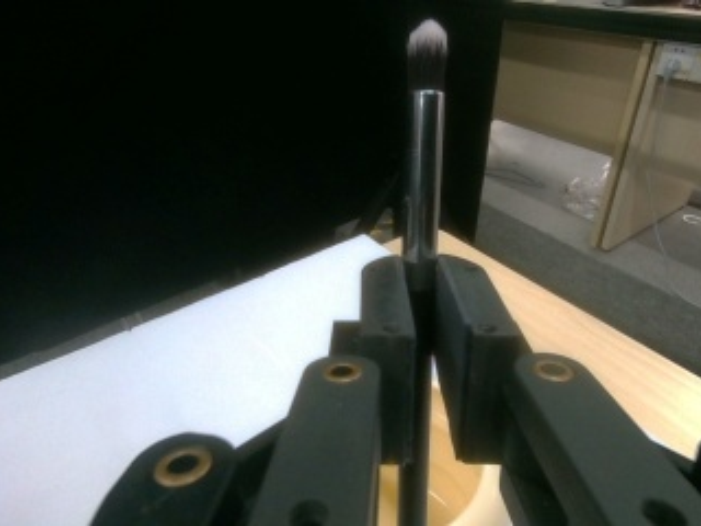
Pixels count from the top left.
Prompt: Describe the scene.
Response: A black gripper holds a makeup-style brush upright, with its bristles at the top, above a light wood-coloured table partly covered by a white sheet. A round, pale yellowish object sits below the gripper. Behind the table are a large dark area on the left and a desk with a power outlet and cable on the right.

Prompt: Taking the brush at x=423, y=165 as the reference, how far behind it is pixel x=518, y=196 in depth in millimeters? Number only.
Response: 1994

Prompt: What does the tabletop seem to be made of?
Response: The tabletop seems to be made of light wood or a wood-look laminate.

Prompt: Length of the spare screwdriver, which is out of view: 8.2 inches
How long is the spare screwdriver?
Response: The spare screwdriver is 8.2 inches long.

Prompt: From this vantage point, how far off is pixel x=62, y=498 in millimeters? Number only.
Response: 288

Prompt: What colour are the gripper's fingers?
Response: The gripper's fingers are black.

